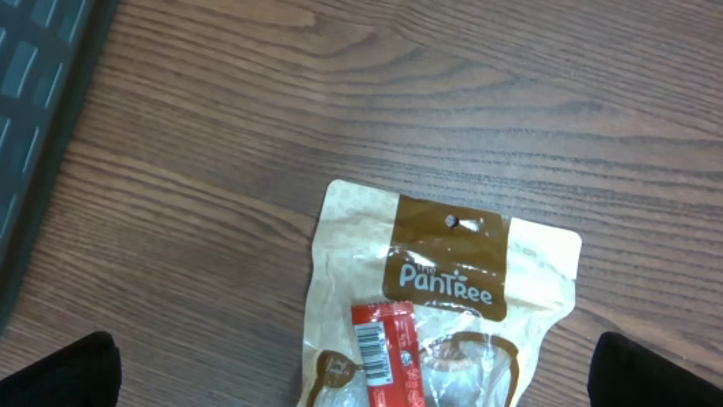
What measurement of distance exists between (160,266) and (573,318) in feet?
0.839

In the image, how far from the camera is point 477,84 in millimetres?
279

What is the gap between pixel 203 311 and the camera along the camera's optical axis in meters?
0.272

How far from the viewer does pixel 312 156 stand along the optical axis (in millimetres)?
276

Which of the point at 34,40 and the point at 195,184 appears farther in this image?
the point at 195,184

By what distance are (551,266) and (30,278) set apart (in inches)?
12.65

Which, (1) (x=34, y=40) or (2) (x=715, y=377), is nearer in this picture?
(1) (x=34, y=40)

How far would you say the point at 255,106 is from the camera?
277mm

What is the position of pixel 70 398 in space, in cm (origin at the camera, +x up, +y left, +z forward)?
(-3.2, 4.8, 7.1)

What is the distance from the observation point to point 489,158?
0.278 m

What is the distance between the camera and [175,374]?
27.0 centimetres

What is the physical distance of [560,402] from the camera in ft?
0.895

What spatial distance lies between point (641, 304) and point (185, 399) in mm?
286

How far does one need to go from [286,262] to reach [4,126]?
0.159 meters

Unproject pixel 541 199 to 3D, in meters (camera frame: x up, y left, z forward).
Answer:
(0.003, -0.111, 0.277)

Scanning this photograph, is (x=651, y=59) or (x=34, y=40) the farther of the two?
(x=651, y=59)

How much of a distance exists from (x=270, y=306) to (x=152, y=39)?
0.608 feet

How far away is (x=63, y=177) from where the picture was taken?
0.896ft

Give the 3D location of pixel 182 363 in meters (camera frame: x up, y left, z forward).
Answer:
(-0.099, 0.110, 0.270)

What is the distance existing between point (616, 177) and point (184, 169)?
269mm

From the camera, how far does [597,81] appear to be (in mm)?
280
